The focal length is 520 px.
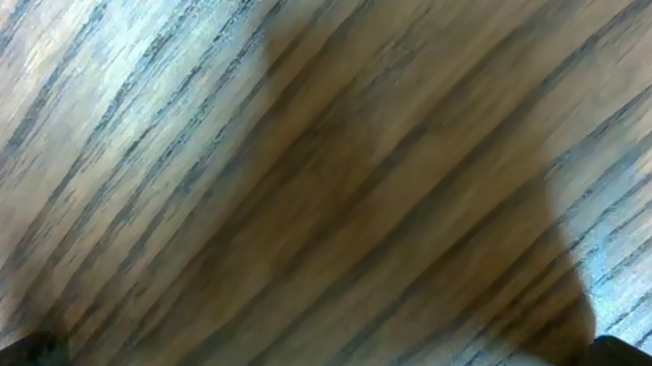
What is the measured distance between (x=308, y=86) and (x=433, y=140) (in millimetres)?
22

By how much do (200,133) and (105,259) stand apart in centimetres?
2.9

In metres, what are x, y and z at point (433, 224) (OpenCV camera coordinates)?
(0.019, 0.007, 0.089)

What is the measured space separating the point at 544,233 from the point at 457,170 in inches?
0.78

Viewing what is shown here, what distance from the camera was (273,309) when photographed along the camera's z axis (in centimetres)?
9.4

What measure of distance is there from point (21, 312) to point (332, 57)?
0.073 meters

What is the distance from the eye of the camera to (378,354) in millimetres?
97

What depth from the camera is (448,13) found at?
0.260ft

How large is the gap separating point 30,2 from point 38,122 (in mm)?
19

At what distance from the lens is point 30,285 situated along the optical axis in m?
0.094

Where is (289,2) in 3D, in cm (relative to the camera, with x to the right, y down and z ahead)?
(-0.6, -2.8, 7.9)

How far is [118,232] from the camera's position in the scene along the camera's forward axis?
0.296ft

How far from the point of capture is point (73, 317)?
3.75 inches

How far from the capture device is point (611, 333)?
95 mm

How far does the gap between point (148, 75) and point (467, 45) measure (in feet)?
0.168

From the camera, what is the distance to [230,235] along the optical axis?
0.296ft

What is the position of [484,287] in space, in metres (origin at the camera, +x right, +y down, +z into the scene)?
(0.029, 0.019, 0.093)

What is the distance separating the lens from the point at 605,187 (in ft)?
0.285
